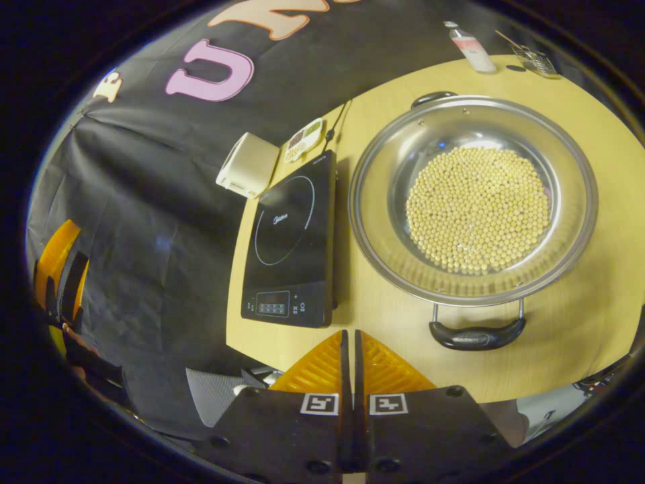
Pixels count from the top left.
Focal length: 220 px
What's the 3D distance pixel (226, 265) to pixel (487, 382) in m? 1.010 m
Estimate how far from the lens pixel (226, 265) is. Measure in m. 0.926 m
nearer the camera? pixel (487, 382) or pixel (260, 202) pixel (487, 382)
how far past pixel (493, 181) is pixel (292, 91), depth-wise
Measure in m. 0.298 m
